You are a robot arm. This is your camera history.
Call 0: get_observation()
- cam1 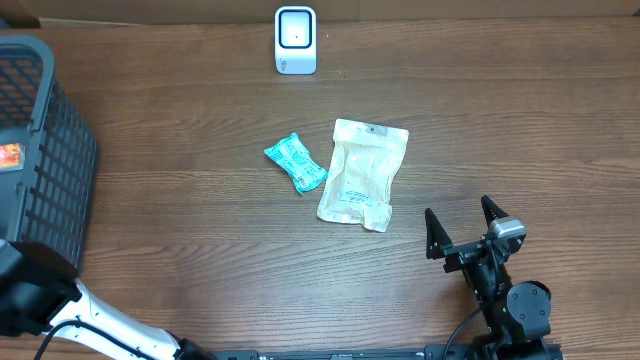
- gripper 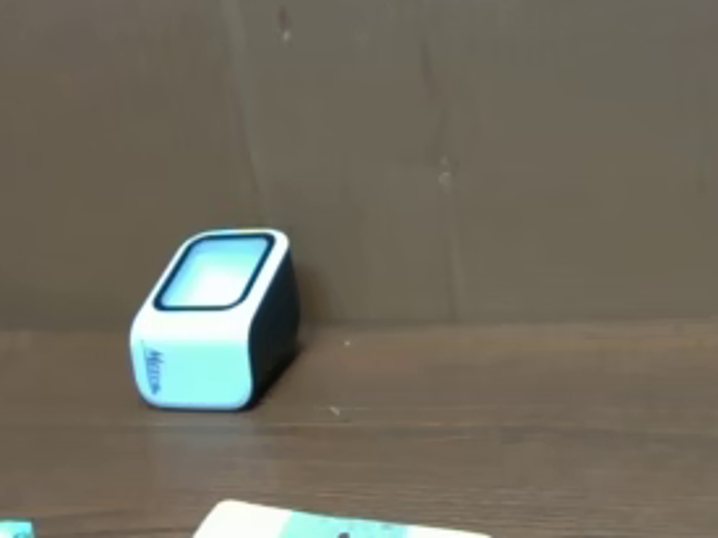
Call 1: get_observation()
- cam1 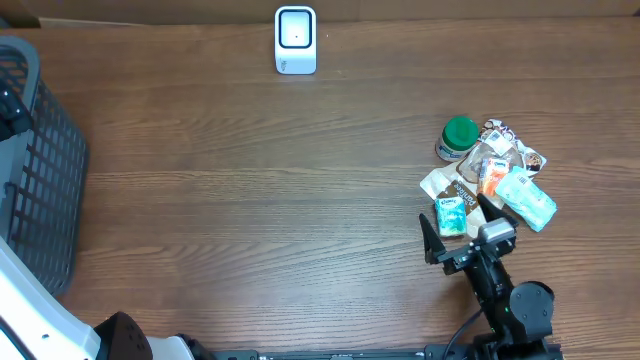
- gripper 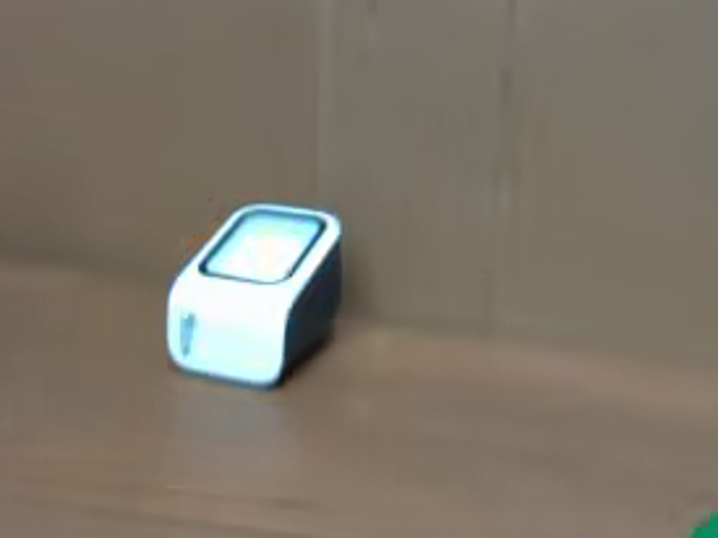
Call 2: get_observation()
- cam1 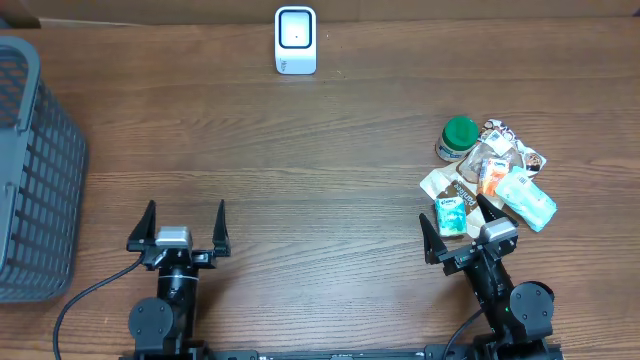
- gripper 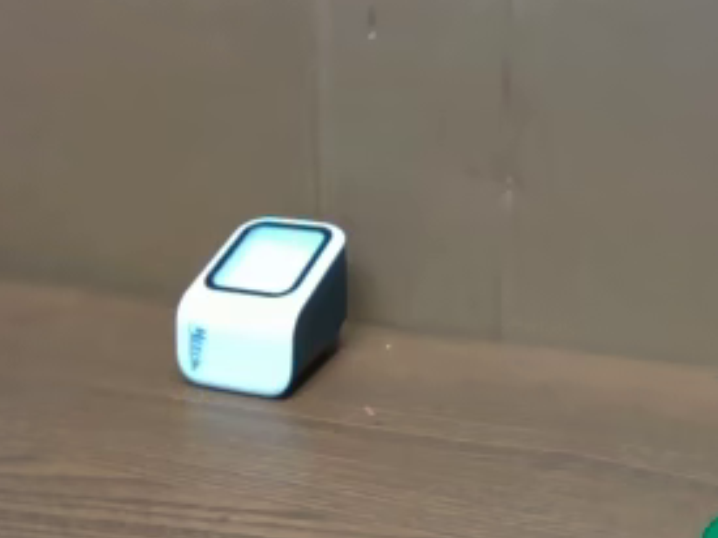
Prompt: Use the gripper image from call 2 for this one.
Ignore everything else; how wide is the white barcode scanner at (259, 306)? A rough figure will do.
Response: About 12 centimeters

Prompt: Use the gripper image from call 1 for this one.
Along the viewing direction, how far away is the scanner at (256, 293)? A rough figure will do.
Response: About 55 centimeters

